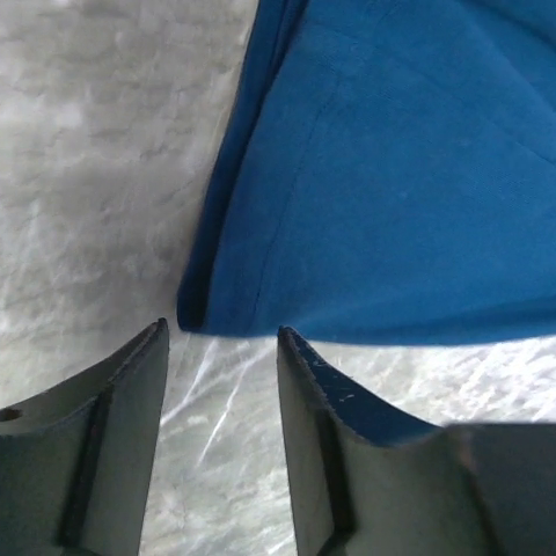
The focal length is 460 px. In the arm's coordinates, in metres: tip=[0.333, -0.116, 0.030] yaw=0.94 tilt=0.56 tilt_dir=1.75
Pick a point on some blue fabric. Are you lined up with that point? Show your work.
Blue fabric: at (410, 188)
Going straight down, the gripper lands at: (203, 306)
Offset right in the picture ≈ 0.083 m
Offset up in the picture ≈ 0.037 m
Picture right, in the arm's axes = (cos(yaw), sin(yaw)) = (cos(0.94), sin(0.94)) = (0.590, 0.808)
Picture up, in the arm's axes = (-sin(yaw), cos(yaw)) = (-0.808, 0.590)
Move = offset right × picture right + offset up × picture up = 0.083 × (0.590, 0.808) + 0.037 × (-0.808, 0.590) = (0.019, 0.089) m
Target = tip + move = (0.333, -0.116) + (0.019, 0.089) = (0.352, -0.027) m
Length of the move = √(0.019² + 0.089²) = 0.091 m
Lined up (within 0.02 m)? 0.091 ≥ 0.02, so no
